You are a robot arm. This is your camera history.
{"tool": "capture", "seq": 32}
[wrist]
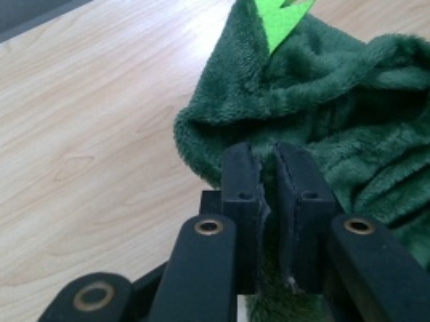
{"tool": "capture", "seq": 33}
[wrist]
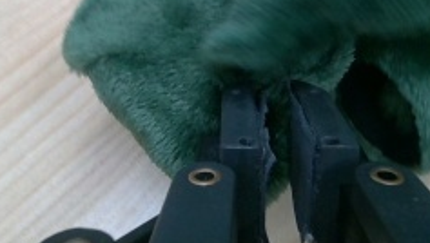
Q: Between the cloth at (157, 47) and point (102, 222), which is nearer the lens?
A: cloth at (157, 47)
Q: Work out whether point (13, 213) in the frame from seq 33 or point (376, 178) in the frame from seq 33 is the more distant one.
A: point (13, 213) in the frame from seq 33
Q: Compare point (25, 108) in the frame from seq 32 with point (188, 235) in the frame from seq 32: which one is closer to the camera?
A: point (188, 235) in the frame from seq 32
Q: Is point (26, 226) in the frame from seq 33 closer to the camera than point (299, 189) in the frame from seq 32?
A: no
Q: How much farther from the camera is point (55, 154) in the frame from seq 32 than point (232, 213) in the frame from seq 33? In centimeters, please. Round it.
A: 21
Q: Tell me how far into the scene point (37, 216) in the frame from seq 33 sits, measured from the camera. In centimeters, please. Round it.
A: 16
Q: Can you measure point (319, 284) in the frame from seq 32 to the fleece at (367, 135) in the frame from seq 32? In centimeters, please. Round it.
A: 7
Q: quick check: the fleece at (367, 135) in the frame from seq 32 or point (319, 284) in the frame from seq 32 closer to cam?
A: point (319, 284) in the frame from seq 32
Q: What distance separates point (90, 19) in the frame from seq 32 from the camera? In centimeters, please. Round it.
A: 36
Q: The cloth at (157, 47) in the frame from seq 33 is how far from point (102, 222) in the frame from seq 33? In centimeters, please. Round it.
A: 8
